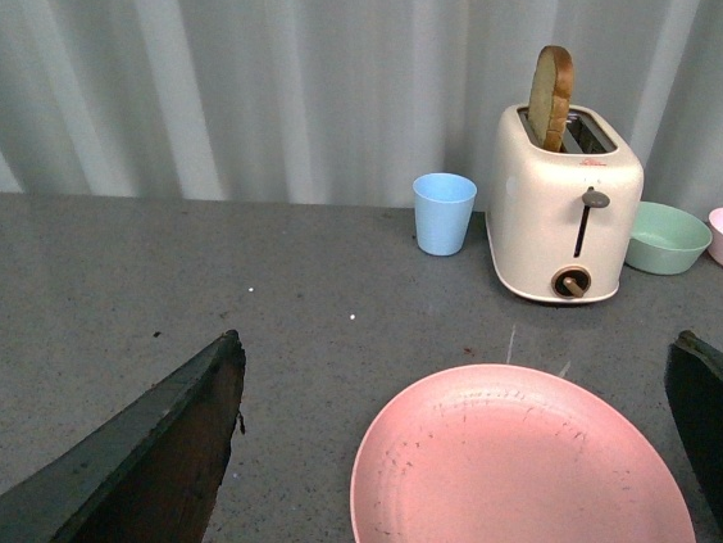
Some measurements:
how much the gripper must go left-right, up-down and front-back for touching the pink plate near (523, 458)?
A. left by 8cm, down by 28cm, forward by 18cm
B. left by 8cm, up by 28cm, forward by 18cm
C. right by 8cm, up by 28cm, forward by 18cm
D. right by 8cm, down by 28cm, forward by 18cm
Answer: D. right by 8cm, down by 28cm, forward by 18cm
